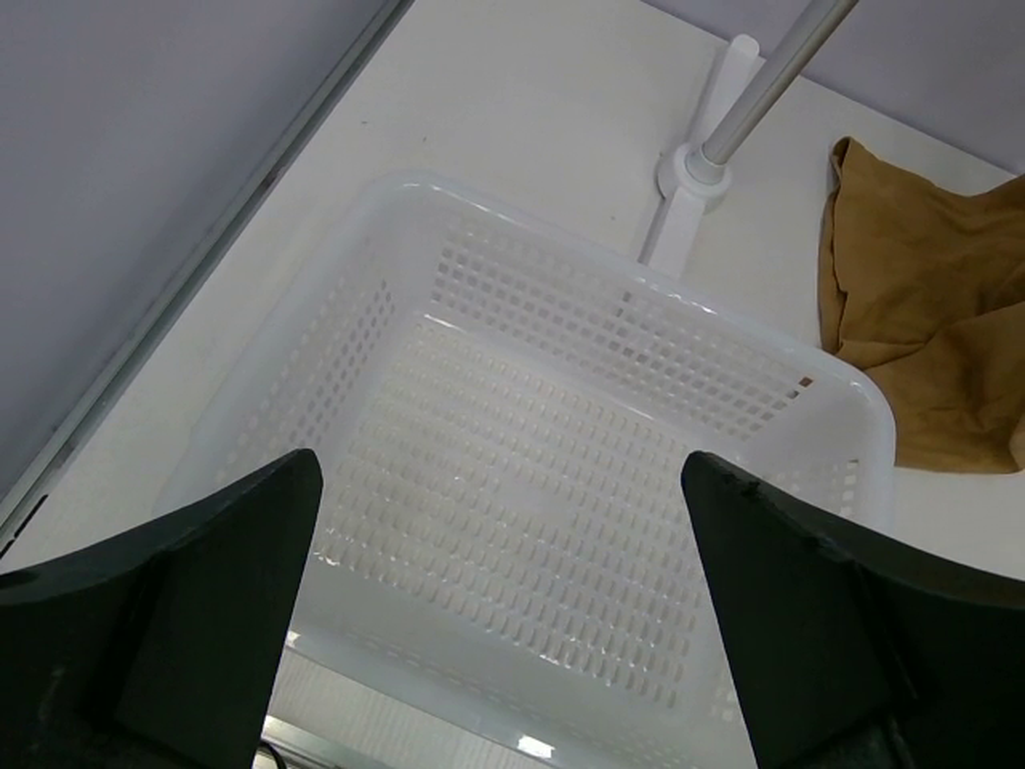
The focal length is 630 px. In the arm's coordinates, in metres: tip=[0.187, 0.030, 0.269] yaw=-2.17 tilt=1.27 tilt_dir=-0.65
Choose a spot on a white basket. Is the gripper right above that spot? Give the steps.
White basket: pixel (865, 401)
Where the gripper would land: (433, 582)
Gap right in the picture ≈ 0.247 m
Gap up in the picture ≈ 0.102 m
Picture right, in the arm's axes = (cos(yaw), sin(yaw)) = (cos(-2.17), sin(-2.17)) = (-0.564, -0.826)
Picture up, in the arm's axes = (-sin(yaw), cos(yaw)) = (0.826, -0.564)
Move = gap right * picture right + gap up * picture up = 0.247 * (-0.564, -0.826) + 0.102 * (0.826, -0.564) = (-0.055, -0.262) m
Goal = tip + move = (0.187, 0.030) + (-0.055, -0.262) = (0.132, -0.232) m
Distance to move = sqrt((-0.055)^2 + (-0.262)^2) = 0.268 m
Lined up (within 0.02 m)? 0.268 >= 0.02, so no
